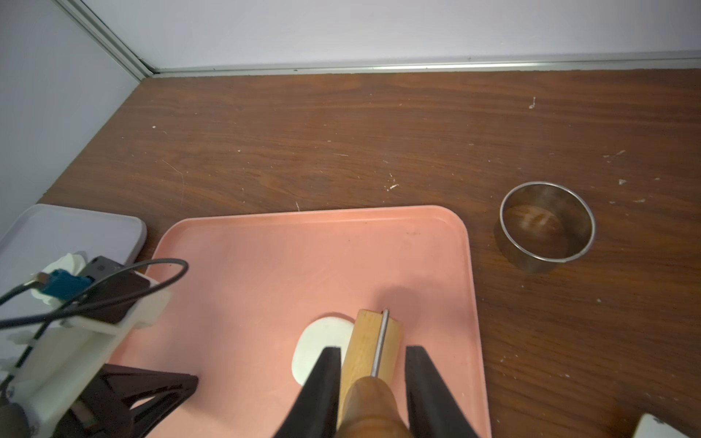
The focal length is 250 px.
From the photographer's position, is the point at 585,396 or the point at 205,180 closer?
the point at 585,396

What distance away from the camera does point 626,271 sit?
0.713ft

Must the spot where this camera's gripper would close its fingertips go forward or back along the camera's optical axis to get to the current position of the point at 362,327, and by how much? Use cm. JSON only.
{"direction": "forward", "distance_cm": 10.0}

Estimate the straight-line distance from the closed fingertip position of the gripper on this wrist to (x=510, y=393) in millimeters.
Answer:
171

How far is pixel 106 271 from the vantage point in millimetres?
175

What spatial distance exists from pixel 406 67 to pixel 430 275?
1.078ft

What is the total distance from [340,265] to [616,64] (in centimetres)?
43.2

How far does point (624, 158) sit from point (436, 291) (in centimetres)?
25.0

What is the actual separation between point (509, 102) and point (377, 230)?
0.248 metres

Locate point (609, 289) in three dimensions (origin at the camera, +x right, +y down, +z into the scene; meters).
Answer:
(0.215, 0.053, 0.214)

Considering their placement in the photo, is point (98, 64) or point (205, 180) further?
point (98, 64)

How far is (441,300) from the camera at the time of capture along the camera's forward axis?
0.235 metres

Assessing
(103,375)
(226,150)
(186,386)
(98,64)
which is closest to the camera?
(103,375)

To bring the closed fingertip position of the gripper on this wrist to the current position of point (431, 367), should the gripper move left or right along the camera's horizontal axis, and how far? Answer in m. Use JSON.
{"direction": "right", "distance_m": 0.020}

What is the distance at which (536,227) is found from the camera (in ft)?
0.820

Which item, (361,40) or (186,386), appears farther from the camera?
(361,40)

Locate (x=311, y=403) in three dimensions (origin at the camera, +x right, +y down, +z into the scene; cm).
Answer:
(-1.4, 4.7, 6.9)

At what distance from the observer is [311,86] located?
0.441 m

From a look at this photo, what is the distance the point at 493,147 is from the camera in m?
0.305

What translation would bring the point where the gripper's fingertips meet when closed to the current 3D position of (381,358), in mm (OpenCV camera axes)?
(14, 43, 87)

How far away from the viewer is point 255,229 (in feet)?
1.048

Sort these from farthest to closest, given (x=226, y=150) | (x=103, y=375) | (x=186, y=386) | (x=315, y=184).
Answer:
(x=226, y=150)
(x=315, y=184)
(x=186, y=386)
(x=103, y=375)

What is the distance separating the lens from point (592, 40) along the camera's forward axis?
0.313m

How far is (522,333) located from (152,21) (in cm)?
76.4

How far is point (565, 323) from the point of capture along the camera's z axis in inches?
8.20

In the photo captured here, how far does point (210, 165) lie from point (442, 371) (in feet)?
1.375

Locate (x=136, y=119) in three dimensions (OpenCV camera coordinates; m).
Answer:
(-0.475, -0.206, 0.516)
